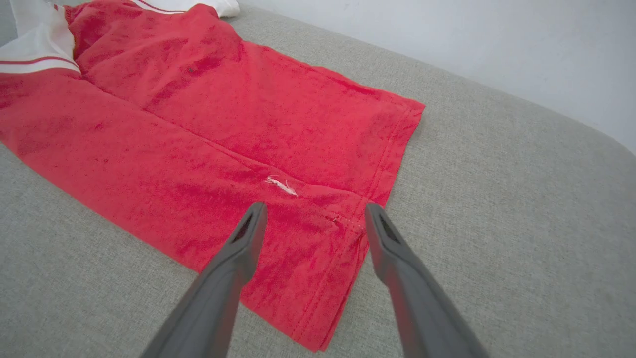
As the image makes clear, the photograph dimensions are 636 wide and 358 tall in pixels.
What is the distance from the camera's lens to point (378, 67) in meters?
0.30

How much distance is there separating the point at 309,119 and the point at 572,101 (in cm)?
44.2

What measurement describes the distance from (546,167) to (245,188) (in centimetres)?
29.2

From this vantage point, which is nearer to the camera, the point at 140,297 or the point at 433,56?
the point at 140,297

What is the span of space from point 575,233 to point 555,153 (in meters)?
0.10

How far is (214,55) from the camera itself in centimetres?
25.3

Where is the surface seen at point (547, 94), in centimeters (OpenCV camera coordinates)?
(37.2, -13.5, 37.9)

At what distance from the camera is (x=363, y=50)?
0.32 meters

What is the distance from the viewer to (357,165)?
0.679 ft

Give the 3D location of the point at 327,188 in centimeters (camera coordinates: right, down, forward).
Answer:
(0.8, 0.8, 19.1)

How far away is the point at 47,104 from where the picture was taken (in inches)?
7.75

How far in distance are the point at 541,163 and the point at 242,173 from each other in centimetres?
29.1

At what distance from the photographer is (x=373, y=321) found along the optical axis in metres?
0.16

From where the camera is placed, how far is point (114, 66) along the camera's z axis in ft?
0.77

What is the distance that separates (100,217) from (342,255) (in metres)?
0.18

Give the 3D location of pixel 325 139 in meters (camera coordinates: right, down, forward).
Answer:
(0.008, -0.034, 0.218)

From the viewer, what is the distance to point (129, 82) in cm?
22.9

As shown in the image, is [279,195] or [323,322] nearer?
[323,322]

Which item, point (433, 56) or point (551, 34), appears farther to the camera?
point (433, 56)

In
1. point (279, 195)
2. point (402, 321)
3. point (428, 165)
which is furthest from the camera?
point (428, 165)

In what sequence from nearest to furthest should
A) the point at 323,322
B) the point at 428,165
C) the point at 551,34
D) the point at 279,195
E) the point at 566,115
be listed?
the point at 323,322 < the point at 279,195 < the point at 428,165 < the point at 551,34 < the point at 566,115

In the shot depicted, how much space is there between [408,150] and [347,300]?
5.50 inches

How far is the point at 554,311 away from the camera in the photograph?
0.17 meters
